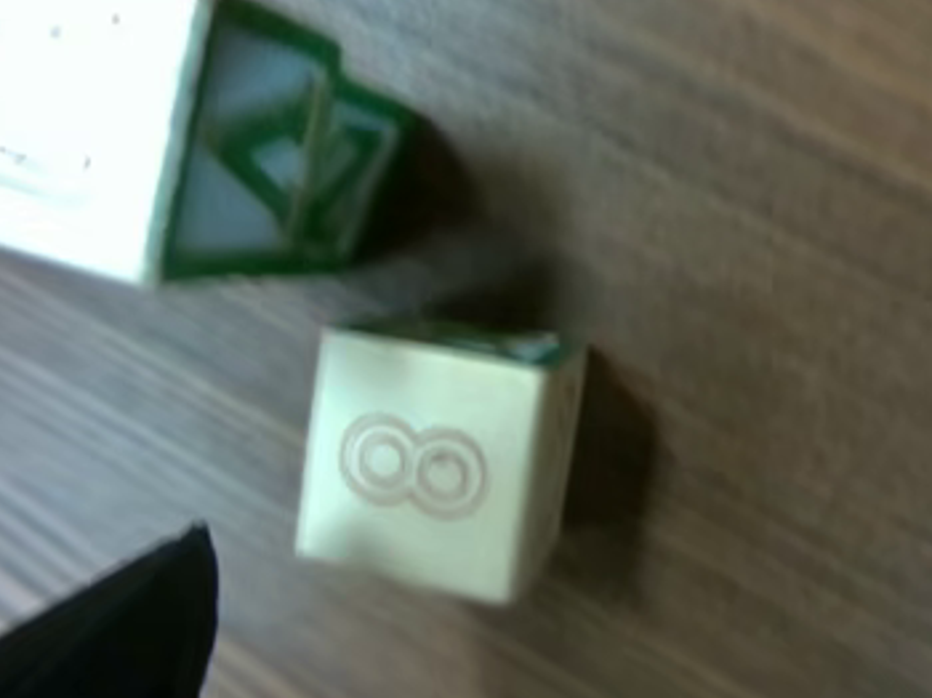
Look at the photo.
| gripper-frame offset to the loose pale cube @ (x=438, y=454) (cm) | 2 to the left; 1 up; 1 forward |
